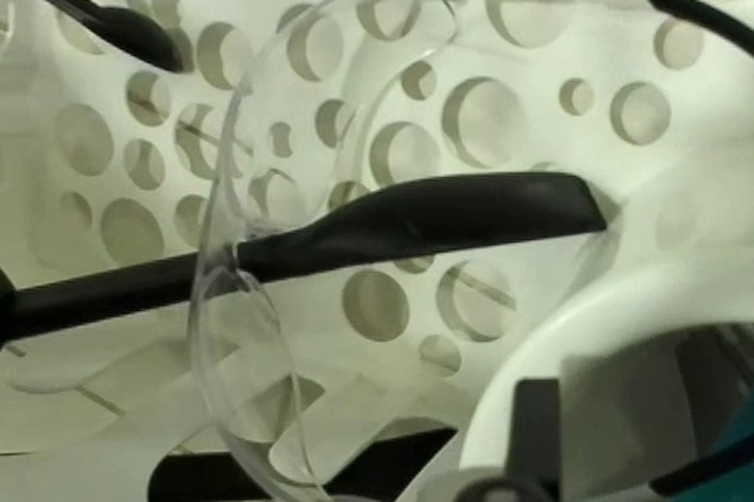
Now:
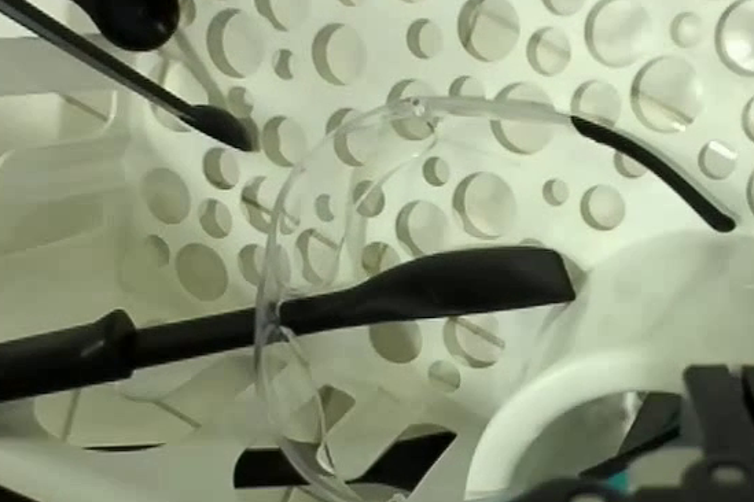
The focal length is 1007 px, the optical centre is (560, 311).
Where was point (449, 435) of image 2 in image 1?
[447, 432]
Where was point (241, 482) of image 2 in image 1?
[159, 497]
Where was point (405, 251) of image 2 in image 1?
[384, 191]
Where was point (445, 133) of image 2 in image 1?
[428, 26]
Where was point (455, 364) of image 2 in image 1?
[453, 339]
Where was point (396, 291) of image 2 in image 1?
[362, 225]
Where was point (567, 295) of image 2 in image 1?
[595, 224]
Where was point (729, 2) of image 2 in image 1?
out of view
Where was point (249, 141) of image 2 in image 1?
[179, 58]
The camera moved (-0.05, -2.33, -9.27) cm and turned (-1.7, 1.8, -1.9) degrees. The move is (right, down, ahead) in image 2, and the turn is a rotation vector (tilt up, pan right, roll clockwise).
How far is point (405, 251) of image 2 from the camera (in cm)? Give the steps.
In image 1: (384, 191)
Lens distortion: small
Without the rotation = (384, 191) rotated by (1.7, -1.8, 1.9) degrees = (355, 153)
Parallax in y = 153 - 251 = -98 px
Pixels from centre = 153 - 311 = -158 px
Depth = (focal length * move down - pixels from centre * move ahead) / parallax = (1007 * (-2.33) - (-158) * (-9.27)) / (-98) = (-2346.31 - 1464.66) / (-98) = -3810.97 / (-98) = 38.9 cm
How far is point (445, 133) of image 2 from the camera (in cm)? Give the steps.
In image 1: (428, 26)
Lens distortion: small
Without the rotation = (428, 26) rotated by (1.7, -1.8, 1.9) degrees = (405, -13)
Parallax in y = -13 - 133 = -146 px
Pixels from centre = -13 - 311 = -324 px
Depth = (focal length * move down - pixels from centre * move ahead) / parallax = (1007 * (-2.33) - (-324) * (-9.27)) / (-146) = (-2346.31 - 3003.48) / (-146) = -5349.79 / (-146) = 36.6 cm
